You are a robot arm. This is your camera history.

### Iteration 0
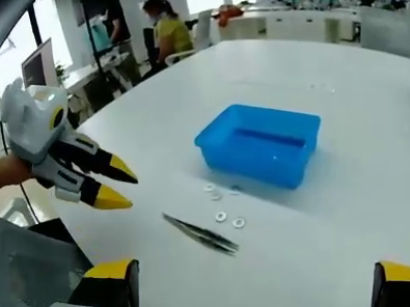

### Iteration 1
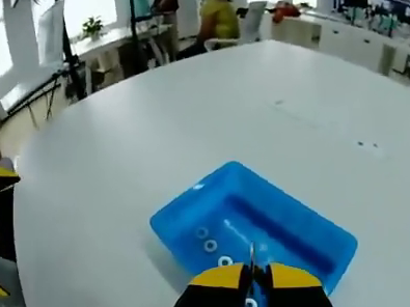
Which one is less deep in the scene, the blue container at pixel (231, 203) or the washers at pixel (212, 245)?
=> the washers
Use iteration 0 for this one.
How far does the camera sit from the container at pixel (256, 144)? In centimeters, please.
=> approximately 36.5 cm
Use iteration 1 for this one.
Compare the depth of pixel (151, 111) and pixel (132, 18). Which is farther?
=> pixel (132, 18)
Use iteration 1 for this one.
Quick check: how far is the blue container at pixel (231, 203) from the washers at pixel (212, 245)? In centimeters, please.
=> approximately 6.0 cm
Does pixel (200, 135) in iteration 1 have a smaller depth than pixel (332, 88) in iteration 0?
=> yes
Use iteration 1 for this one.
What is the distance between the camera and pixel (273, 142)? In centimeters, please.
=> approximately 35.6 cm
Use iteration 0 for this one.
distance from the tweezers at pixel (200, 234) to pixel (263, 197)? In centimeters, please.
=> approximately 9.9 cm
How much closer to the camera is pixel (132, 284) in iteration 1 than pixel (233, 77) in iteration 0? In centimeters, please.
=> 45.5 cm
